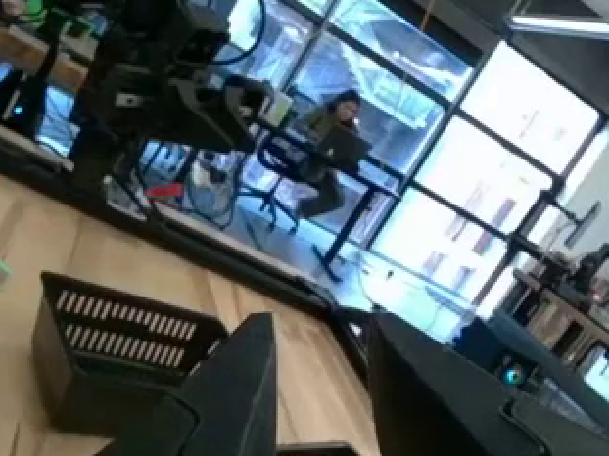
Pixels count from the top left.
Input: What depth would a depth sensor at the camera report for the point at column 539, row 224? I need it in meters. Answer in JSON.
Output: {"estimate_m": 4.41}
Input: I'd like the distance from the camera to the point at column 502, row 126. I need it in meters. Answer in JSON.
Output: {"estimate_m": 4.34}
Input: Quick one: depth of the point at column 423, row 345? I need it in meters. Answer in JSON.
Output: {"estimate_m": 0.09}
